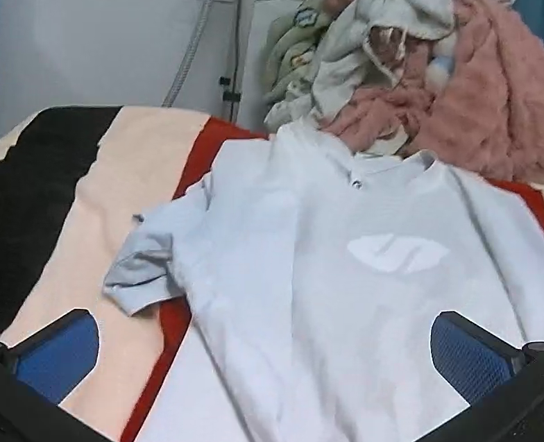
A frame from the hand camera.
**camera to the surface at <170, 49> distance pls
In m, please. Digits only.**
1.66

**How far is the surface at <136, 366> from where the picture was taken in m? Digits only.**
0.29

**Estimate depth: the surface at <16, 106>. In m, please. Digits only.**
1.71

**Looking at this photo, what's the depth of the surface at <134, 43> in m? Digits only.**
1.65

**Looking at this photo, what's the depth of the surface at <22, 25> in m? Digits only.**
1.60

**Between the surface at <132, 300> and the surface at <158, 402>, what's closest to the camera?**
surface at <158, 402>

